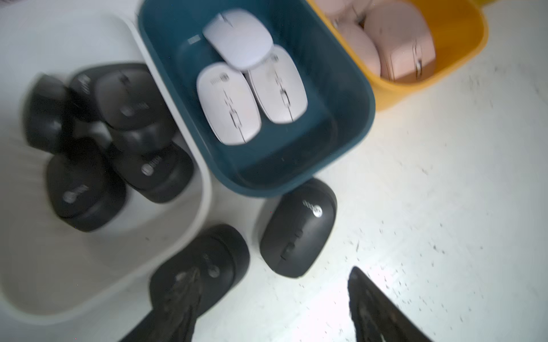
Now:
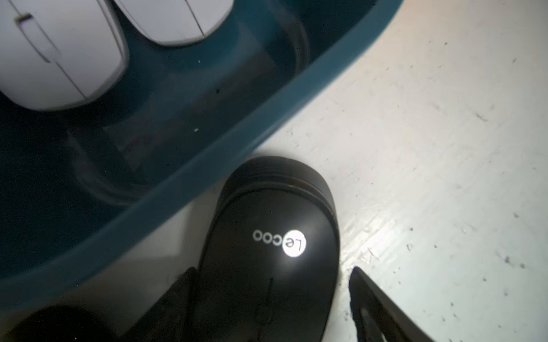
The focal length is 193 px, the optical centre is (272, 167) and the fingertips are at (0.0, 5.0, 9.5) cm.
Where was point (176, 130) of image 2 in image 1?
[273, 159]
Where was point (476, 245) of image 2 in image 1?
[417, 236]
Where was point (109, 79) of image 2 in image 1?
[254, 135]
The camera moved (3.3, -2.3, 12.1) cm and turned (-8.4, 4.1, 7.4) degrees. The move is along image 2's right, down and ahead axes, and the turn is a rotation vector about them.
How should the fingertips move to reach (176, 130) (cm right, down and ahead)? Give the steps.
In image 1: (273, 159)
Lens distortion: small
Corrected for the turn = (273, 159) rotated by (8.4, -4.1, -7.4) degrees = (256, 131)
Shift in x = 256 - 176 = 80 px
Pixels from centre = 256 - 272 = -16 px
Depth = (focal length × move right - pixels from centre × move ahead) / shift = (193 × 3.3 - (-16) × 12.1) / 80 = (636.9 - (-193.6)) / 80 = 830.5 / 80 = 10.4 cm
Right of the camera ≈ -5.2 cm
Down from the camera ≈ -1.8 cm
Offset = (right, down, depth) - fingertips = (-5.2, -1.8, 10.4) - (0.0, 5.0, 9.5) = (-5.2, -6.8, 0.9) cm
Would the fingertips close on that exact spot? no
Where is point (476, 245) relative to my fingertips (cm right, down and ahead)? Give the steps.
In image 1: (417, 236)
Lens distortion: small
Corrected for the turn = (417, 236) rotated by (8.4, -4.1, -7.4) degrees = (397, 186)
Shift in x = 397 - 476 = -79 px
Pixels from centre = 397 - 272 = 125 px
Depth = (focal length × move right - pixels from centre × move ahead) / shift = (193 × 3.3 - 125 × 12.1) / (-79) = (636.9 - 1512.5) / (-79) = -875.6 / (-79) = 11.1 cm
Right of the camera ≈ 11.8 cm
Down from the camera ≈ 4.3 cm
Offset = (right, down, depth) - fingertips = (11.8, 4.3, 11.1) - (0.0, 5.0, 9.5) = (11.8, -0.7, 1.6) cm
Would the fingertips close on that exact spot? no
